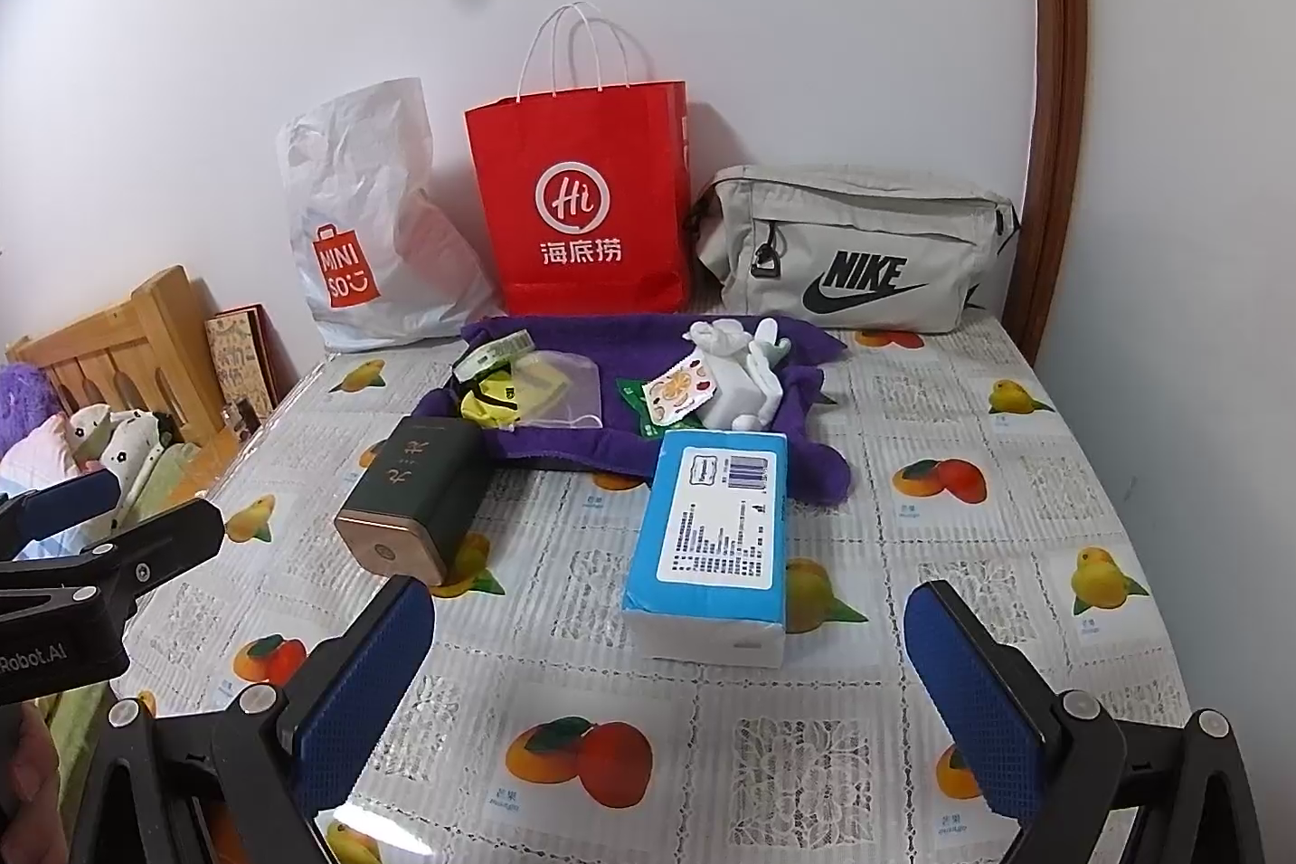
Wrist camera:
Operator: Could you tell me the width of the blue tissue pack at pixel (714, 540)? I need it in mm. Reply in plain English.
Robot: The breadth of the blue tissue pack at pixel (714, 540) is about 89 millimetres.
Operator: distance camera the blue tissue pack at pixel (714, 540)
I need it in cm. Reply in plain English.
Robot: The camera sees the blue tissue pack at pixel (714, 540) at a depth of 32.1 centimetres.
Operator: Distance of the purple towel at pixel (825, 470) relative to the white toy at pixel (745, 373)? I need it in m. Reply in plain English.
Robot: The white toy at pixel (745, 373) and the purple towel at pixel (825, 470) are 0.118 metres apart.
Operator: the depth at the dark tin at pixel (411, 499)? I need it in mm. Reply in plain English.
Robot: In camera coordinates, the dark tin at pixel (411, 499) has a depth of 356 millimetres.
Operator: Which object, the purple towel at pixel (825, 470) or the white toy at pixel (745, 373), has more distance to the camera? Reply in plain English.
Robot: Seen from the camera, of the purple towel at pixel (825, 470) and the white toy at pixel (745, 373) the further one is the white toy.
